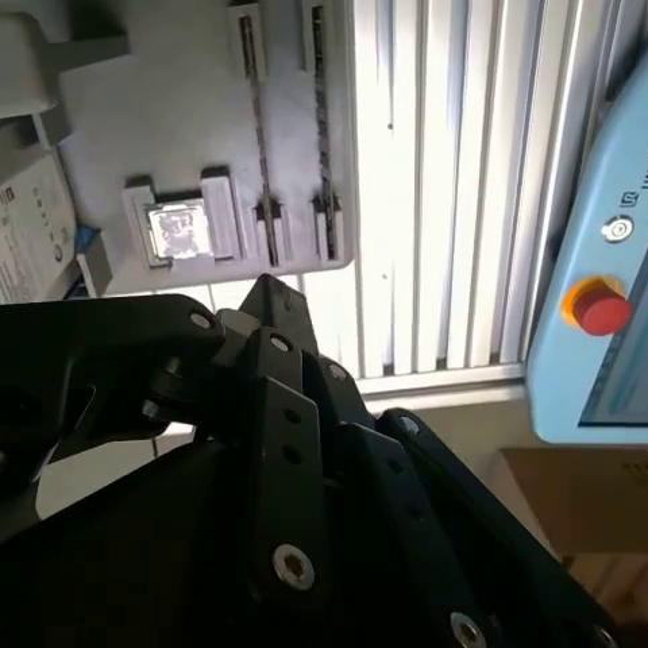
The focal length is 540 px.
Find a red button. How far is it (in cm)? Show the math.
Pixel: (601, 311)
Edge pixels: (582, 292), (620, 330)
Size in the image = √((620 − 582)² + (330 − 292)²) = 54 px
Actual size ≈ 3.2 cm
Depth = focal length × actual size / size in the image = 540 × 3.2 / 54 = 32.0 cm
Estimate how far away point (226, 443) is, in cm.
9.1
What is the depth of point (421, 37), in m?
0.29
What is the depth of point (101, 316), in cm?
9.8
